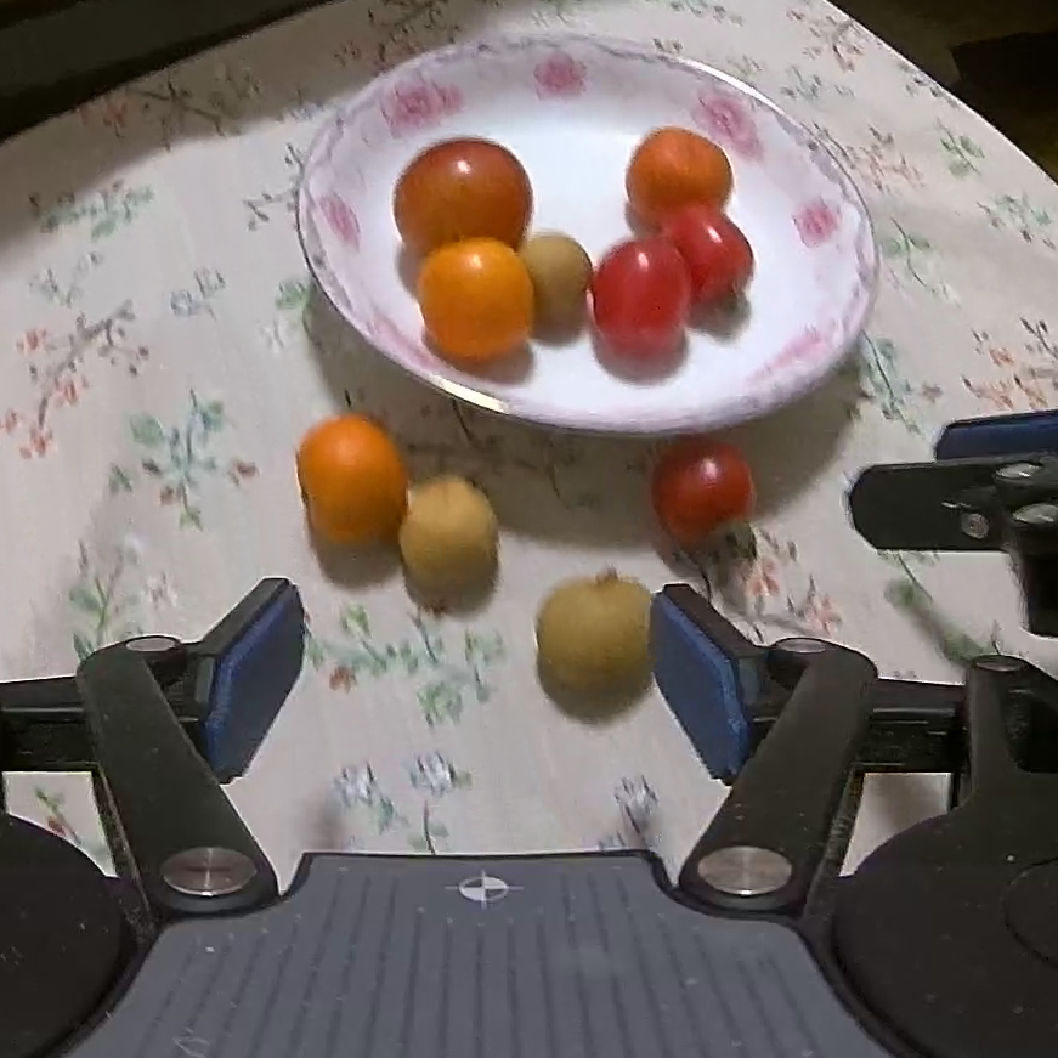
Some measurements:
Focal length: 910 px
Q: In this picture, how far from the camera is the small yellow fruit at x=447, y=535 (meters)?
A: Looks like 0.216 m.
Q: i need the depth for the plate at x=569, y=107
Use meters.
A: Estimated at 0.328 m.
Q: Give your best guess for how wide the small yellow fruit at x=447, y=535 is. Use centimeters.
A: That'd be about 2.4 cm.
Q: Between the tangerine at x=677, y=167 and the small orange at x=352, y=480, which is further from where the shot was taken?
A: The tangerine sits farther back.
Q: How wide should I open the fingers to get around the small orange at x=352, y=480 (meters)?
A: I'd say 0.027 m.
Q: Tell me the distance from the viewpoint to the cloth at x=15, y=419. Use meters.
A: The camera is 0.246 m from the cloth at x=15, y=419.
